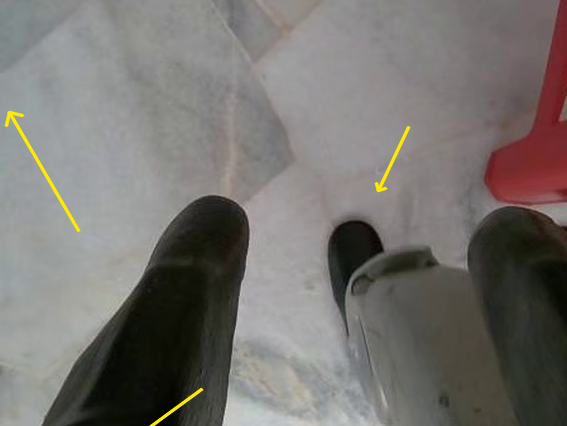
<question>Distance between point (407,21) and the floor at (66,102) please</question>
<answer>roughly 0.449 m</answer>
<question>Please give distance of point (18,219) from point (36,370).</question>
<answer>roughly 0.202 m</answer>
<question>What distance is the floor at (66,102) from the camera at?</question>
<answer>roughly 0.688 m</answer>
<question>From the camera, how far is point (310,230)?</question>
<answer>roughly 0.656 m</answer>
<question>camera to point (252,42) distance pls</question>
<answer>roughly 0.658 m</answer>
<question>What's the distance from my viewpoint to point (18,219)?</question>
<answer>roughly 0.700 m</answer>
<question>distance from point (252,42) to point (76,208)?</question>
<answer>roughly 0.314 m</answer>
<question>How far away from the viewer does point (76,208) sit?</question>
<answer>roughly 0.691 m</answer>
